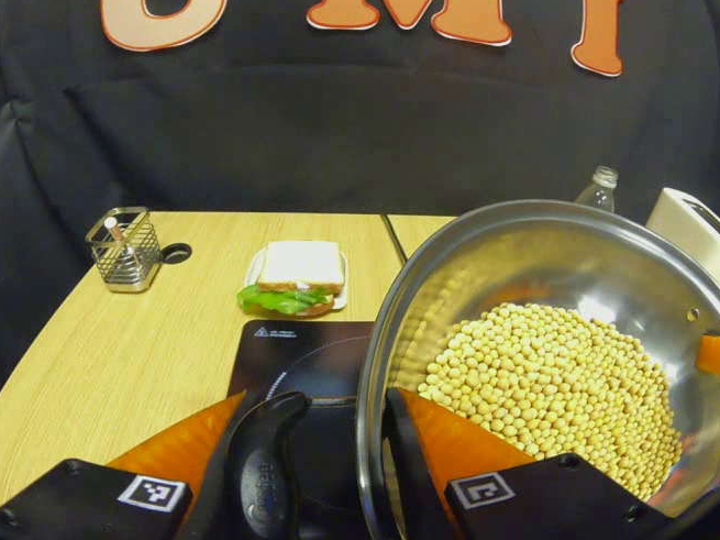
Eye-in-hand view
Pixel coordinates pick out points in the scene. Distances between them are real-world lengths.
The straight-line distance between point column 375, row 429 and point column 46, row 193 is 32 in.
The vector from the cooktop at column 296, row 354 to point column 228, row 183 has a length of 19 in.
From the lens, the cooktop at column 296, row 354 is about 13 in away.
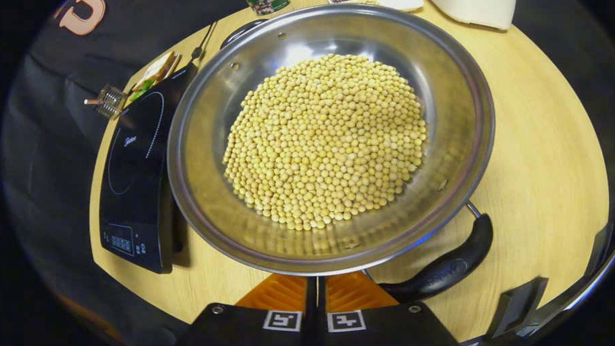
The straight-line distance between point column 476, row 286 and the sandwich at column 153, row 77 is 26 in.
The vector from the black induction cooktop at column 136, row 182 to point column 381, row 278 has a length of 12 in.
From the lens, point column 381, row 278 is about 6 in away.
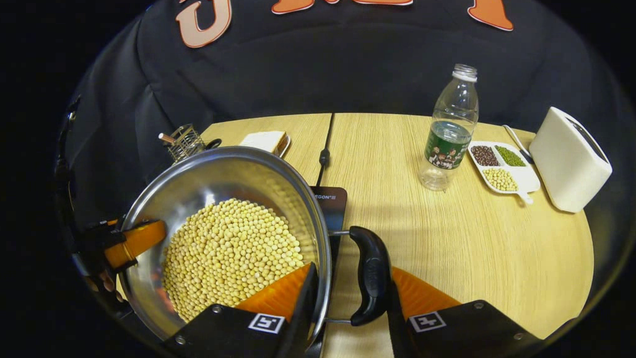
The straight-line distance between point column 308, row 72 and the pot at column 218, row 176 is 17 in.
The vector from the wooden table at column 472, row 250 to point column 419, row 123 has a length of 15 in.
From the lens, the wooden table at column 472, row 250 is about 8 in away.
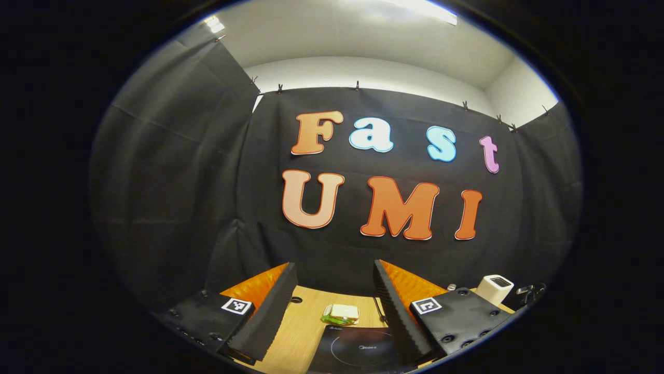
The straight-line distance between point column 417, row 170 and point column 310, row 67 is 66 in.
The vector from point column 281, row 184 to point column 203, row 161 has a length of 17 in.
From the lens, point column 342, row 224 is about 29 in away.
